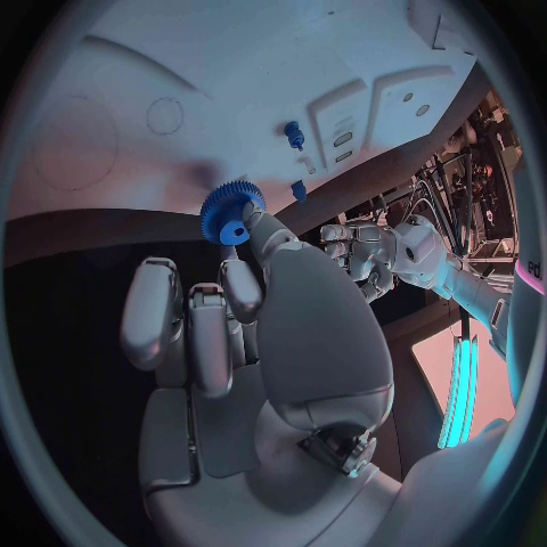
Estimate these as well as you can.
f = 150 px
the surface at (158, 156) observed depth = 3 inches
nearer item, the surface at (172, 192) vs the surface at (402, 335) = the surface at (172, 192)
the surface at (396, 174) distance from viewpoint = 13 inches
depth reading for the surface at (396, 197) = 37 inches
